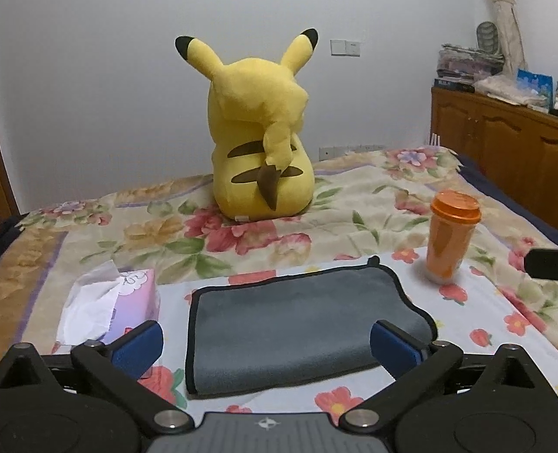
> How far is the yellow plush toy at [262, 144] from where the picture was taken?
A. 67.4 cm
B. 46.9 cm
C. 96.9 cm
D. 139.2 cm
A
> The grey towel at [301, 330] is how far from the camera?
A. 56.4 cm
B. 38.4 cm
B
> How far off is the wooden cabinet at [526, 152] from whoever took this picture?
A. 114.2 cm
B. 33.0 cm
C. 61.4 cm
A
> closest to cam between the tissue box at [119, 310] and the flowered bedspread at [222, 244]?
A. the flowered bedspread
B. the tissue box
B
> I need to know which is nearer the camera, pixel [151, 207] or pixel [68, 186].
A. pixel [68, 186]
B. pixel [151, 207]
B
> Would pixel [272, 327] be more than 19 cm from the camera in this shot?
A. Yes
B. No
A
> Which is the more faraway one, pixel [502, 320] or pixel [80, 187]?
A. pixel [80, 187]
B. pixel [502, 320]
A
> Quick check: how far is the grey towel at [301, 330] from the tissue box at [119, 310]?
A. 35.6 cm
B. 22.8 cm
B
